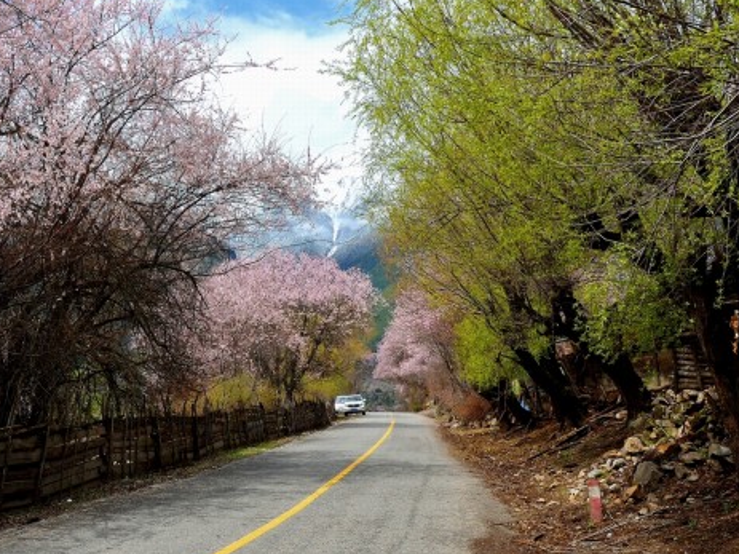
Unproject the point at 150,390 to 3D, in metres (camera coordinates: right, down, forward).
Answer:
(-4.54, 2.35, 16.64)

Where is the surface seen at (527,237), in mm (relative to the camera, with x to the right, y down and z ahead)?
(1592, -417, 8589)

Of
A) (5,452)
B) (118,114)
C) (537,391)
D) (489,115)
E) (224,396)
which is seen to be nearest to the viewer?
(489,115)

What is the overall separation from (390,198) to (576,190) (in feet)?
19.8

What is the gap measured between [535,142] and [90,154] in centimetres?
816

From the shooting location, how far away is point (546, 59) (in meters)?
5.58

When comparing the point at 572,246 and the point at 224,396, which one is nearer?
the point at 572,246

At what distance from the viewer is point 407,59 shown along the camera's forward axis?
26.2ft

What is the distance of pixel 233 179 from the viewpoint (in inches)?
587

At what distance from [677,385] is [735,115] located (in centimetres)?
1276

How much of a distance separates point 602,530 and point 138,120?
9.85m

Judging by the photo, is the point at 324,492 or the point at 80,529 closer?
the point at 80,529

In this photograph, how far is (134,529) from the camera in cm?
957

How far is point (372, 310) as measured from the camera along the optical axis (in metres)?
51.9

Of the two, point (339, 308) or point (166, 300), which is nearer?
point (166, 300)

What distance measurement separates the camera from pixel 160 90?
45.8 ft

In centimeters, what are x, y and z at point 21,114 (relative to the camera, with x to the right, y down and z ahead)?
(-573, -268, 1278)

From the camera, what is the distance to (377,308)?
186 ft

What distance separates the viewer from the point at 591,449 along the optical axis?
16489mm

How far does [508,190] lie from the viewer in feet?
26.9

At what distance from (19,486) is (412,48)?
8487 mm

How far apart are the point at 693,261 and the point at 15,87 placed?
10.1 m

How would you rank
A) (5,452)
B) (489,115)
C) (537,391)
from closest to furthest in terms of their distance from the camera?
1. (489,115)
2. (5,452)
3. (537,391)
